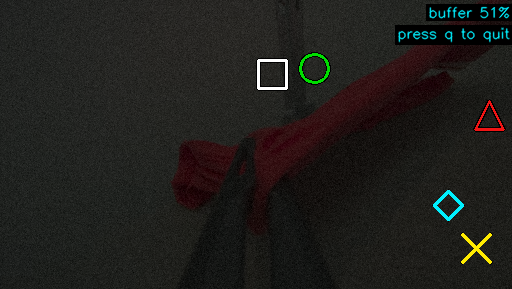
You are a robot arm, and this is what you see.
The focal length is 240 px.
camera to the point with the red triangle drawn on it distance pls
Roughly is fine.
Approx. 274 mm.
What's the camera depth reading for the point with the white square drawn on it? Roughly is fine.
Approx. 555 mm.
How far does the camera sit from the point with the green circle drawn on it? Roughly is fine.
Approx. 608 mm.
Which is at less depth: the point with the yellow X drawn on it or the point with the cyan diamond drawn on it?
The point with the yellow X drawn on it.
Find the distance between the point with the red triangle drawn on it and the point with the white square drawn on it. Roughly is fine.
Approx. 390 mm.
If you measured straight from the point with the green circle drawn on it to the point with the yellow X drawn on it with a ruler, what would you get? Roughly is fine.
Approx. 525 mm.
